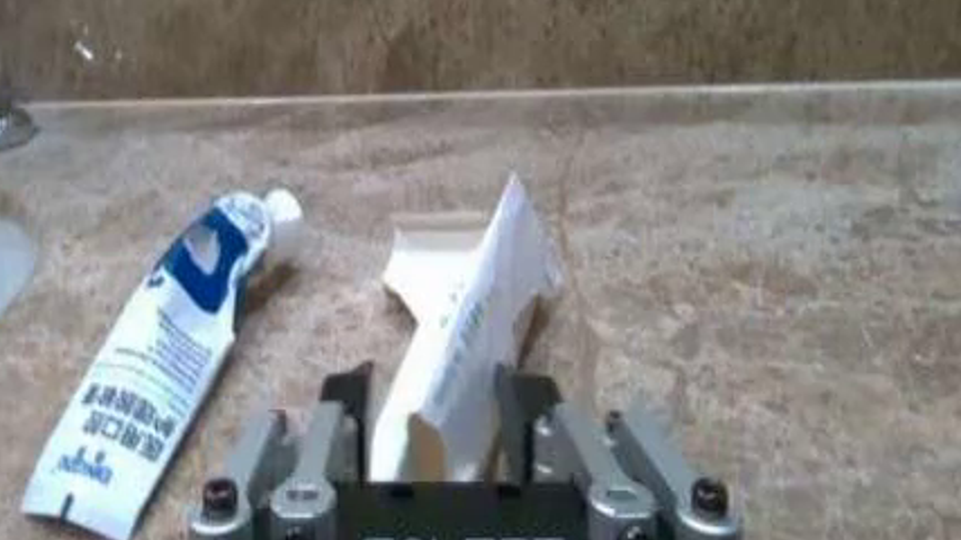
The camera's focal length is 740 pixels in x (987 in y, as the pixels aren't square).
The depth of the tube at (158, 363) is 11 in.
